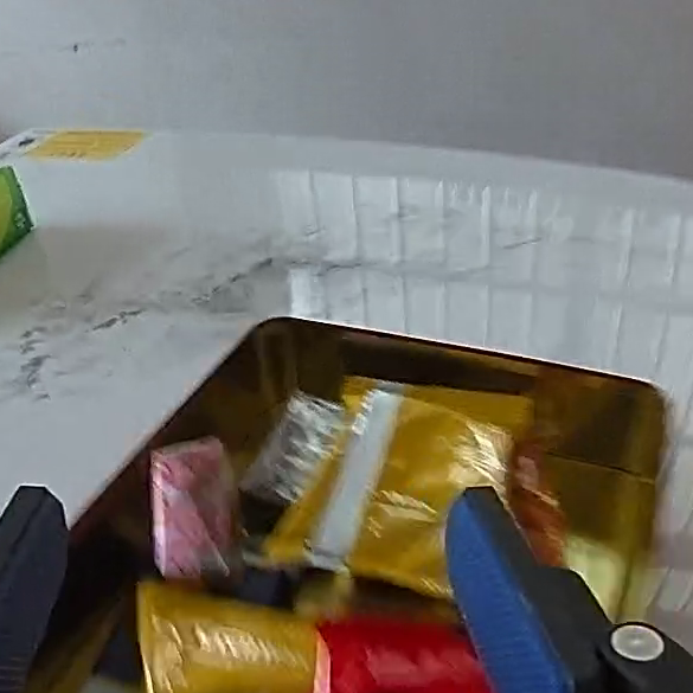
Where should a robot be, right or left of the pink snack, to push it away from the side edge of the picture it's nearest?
left

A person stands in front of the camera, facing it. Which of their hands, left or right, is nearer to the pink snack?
right

